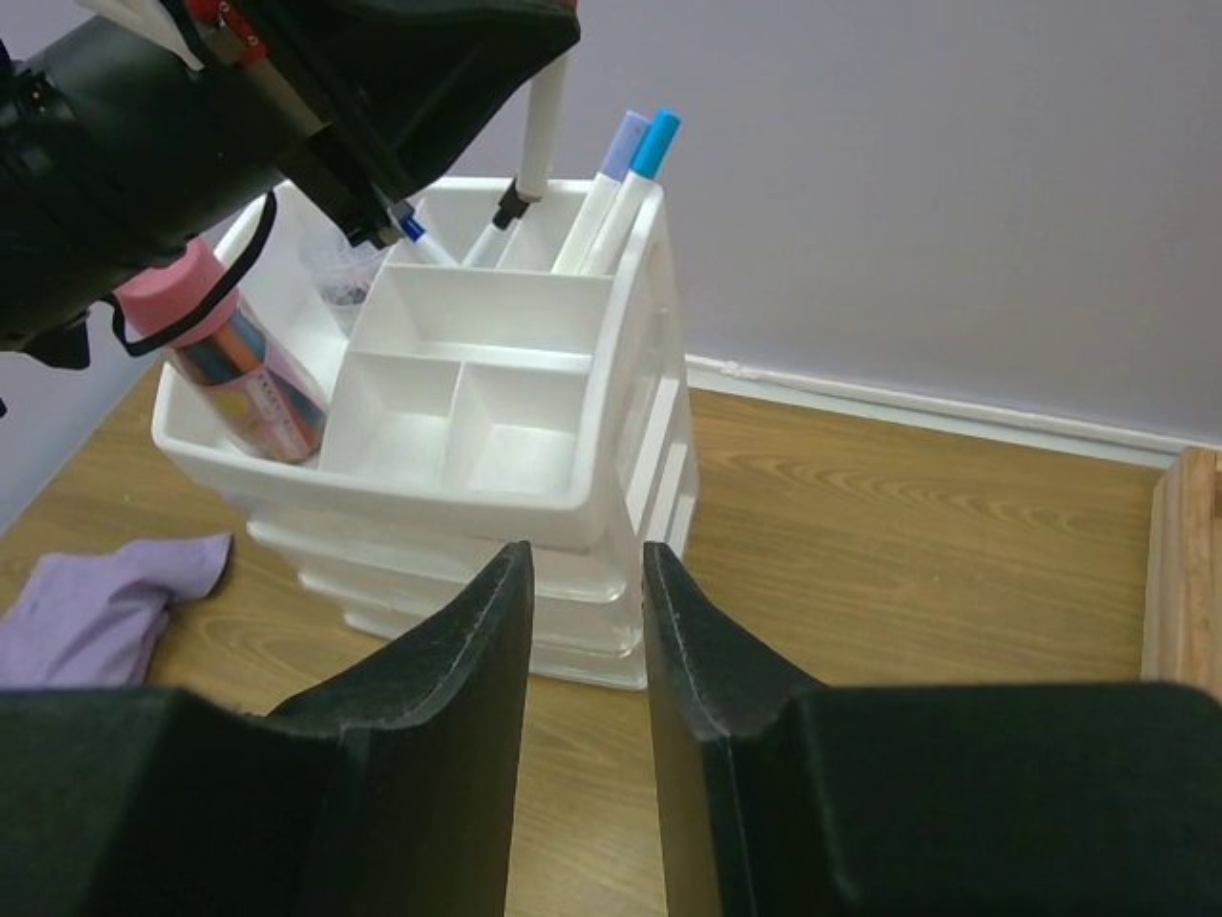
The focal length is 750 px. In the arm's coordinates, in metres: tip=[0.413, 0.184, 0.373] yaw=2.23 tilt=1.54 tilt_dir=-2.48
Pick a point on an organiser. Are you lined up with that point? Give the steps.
Organiser: pixel (510, 405)
Where the gripper would land, going straight down: (702, 875)
Gap right in the picture ≈ -0.062 m
Gap up in the picture ≈ 0.163 m
Picture right, in the arm's axes = (cos(yaw), sin(yaw)) = (cos(2.23), sin(2.23)) = (-0.612, 0.790)
Picture up, in the arm's axes = (-sin(yaw), cos(yaw)) = (-0.790, -0.612)
Move = gap right · picture right + gap up · picture up = -0.062 · (-0.612, 0.790) + 0.163 · (-0.790, -0.612) = (-0.091, -0.149) m
New position = tip + move = (0.413, 0.184) + (-0.091, -0.149) = (0.322, 0.035) m
Distance to move = √((-0.091)² + (-0.149)²) = 0.175 m
Lined up (within 0.02 m)? 0.175 ≥ 0.02, so no
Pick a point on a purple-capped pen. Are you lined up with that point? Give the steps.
Purple-capped pen: pixel (596, 205)
Where the gripper would land, going straight down: (702, 875)
Gap right in the picture ≈ -0.013 m
Gap up in the picture ≈ 0.244 m
Picture right, in the arm's axes = (cos(yaw), sin(yaw)) = (cos(2.23), sin(2.23)) = (-0.612, 0.790)
Picture up, in the arm's axes = (-sin(yaw), cos(yaw)) = (-0.790, -0.612)
Move = gap right · picture right + gap up · picture up = -0.013 · (-0.612, 0.790) + 0.244 · (-0.790, -0.612) = (-0.185, -0.160) m
New position = tip + move = (0.413, 0.184) + (-0.185, -0.160) = (0.228, 0.024) m
Distance to move = √((-0.185)² + (-0.160)²) = 0.245 m
Lined up (within 0.02 m)? 0.245 ≥ 0.02, so no
